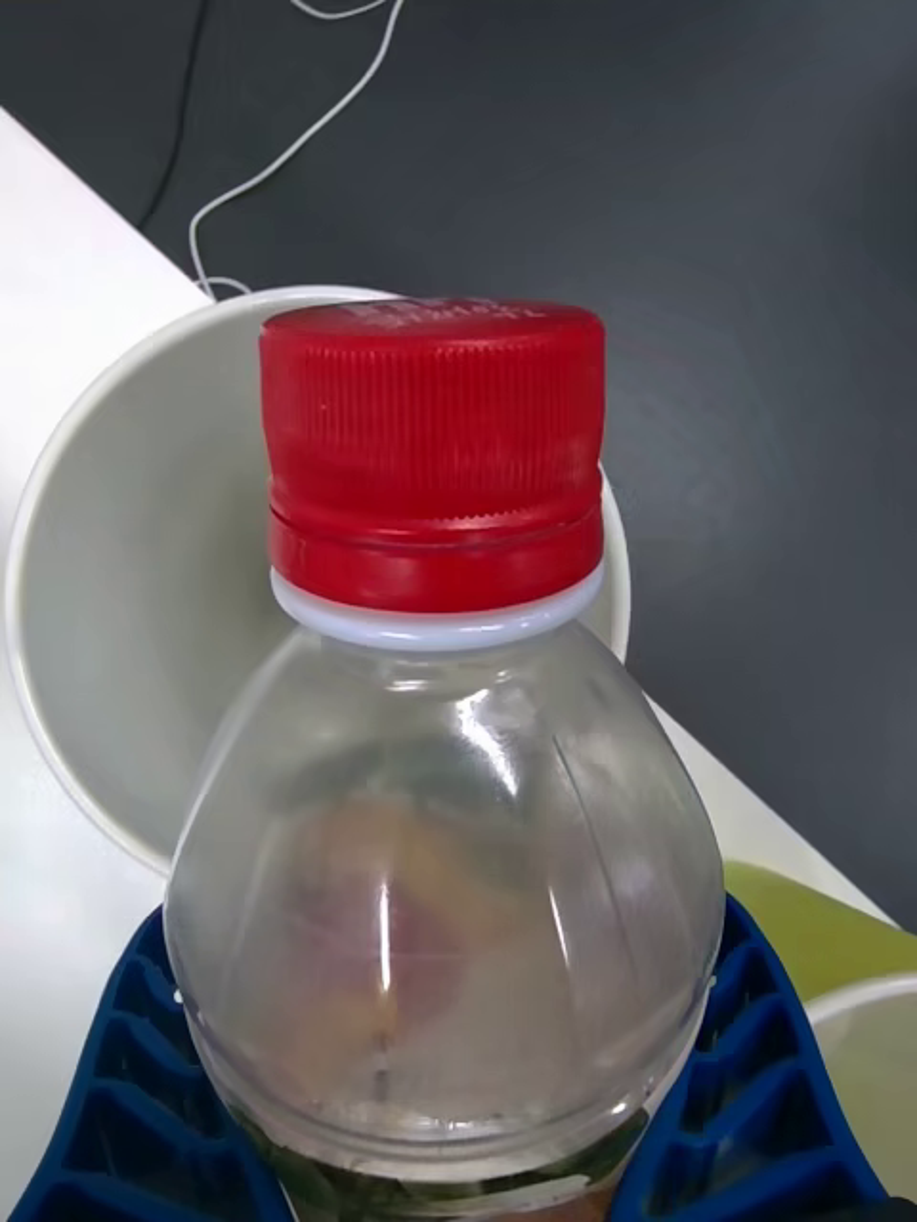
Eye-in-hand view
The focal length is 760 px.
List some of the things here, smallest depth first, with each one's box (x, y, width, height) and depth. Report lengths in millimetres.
- yellow-green container: [726, 863, 191, 139]; 284 mm
- white cup: [6, 286, 624, 585]; 319 mm
- black cable: [136, 0, 76, 231]; 1307 mm

